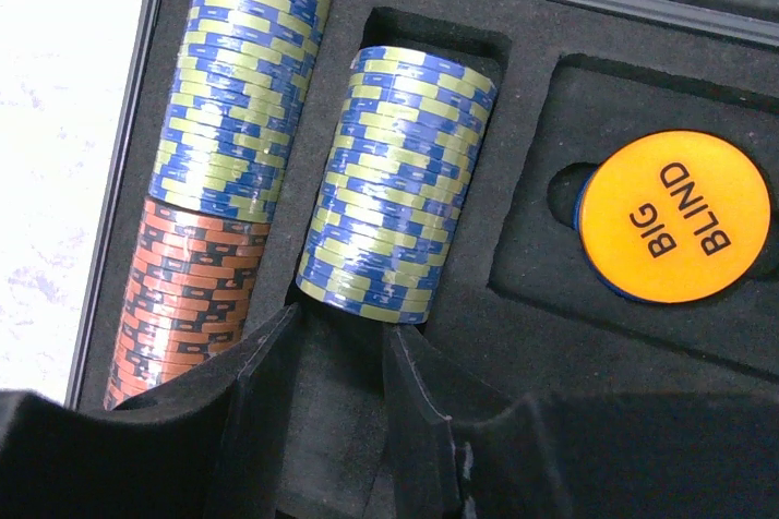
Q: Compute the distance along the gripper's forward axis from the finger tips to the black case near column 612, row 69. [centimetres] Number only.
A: 3.9
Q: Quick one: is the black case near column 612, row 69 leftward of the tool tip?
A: No
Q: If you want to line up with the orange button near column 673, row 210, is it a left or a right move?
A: right
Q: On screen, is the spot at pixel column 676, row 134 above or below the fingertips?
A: Above
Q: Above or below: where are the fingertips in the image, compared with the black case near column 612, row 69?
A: Below
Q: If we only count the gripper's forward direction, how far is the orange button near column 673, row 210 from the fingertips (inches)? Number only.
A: 0.5
